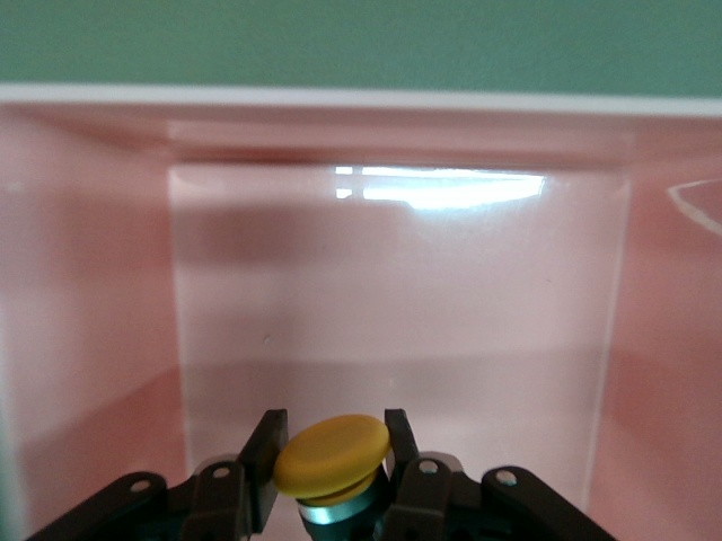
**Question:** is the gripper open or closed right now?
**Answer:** Partly open, fingers spread apart

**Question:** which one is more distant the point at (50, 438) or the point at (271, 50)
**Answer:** The point at (271, 50)

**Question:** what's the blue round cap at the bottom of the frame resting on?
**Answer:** The cap is yellow, not blue; there's a silver band under it

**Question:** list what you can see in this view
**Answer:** A glossy pink bin, a green surface beyond its rim, black gripper fingers and a yellow rounded disc with a silver band under it.

